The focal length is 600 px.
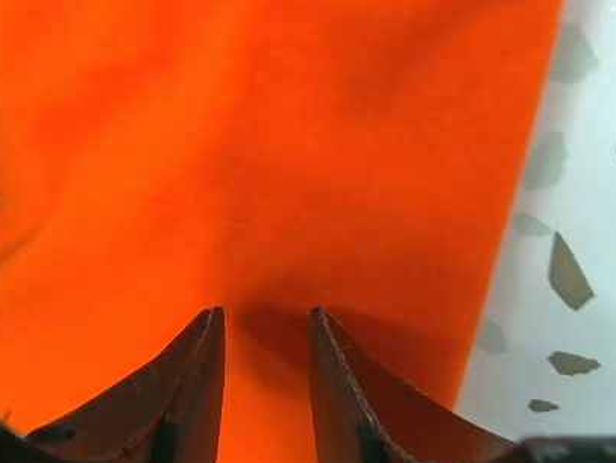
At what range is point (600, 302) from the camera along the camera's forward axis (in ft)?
0.461

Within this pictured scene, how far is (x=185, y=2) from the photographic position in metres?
0.143

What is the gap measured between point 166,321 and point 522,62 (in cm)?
11.4

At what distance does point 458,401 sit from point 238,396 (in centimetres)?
6.0

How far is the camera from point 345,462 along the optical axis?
0.080 m

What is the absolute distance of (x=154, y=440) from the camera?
0.070m

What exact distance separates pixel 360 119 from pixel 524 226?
4.6 centimetres

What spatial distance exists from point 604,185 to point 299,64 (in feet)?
0.239

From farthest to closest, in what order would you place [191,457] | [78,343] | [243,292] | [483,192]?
[78,343], [243,292], [483,192], [191,457]

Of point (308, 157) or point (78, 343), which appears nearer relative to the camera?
point (308, 157)

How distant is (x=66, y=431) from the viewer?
0.230ft

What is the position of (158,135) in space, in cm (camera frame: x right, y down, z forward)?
(-3.9, -2.5, 15.5)

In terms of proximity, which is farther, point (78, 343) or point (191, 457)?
point (78, 343)

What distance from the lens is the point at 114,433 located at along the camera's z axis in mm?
71

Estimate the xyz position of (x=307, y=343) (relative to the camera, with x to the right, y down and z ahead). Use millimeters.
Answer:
(0, 30, 160)

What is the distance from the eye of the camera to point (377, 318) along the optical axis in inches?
5.93

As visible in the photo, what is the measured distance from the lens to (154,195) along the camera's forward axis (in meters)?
0.160

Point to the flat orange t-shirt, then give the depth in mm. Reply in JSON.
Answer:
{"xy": [226, 103], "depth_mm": 147}
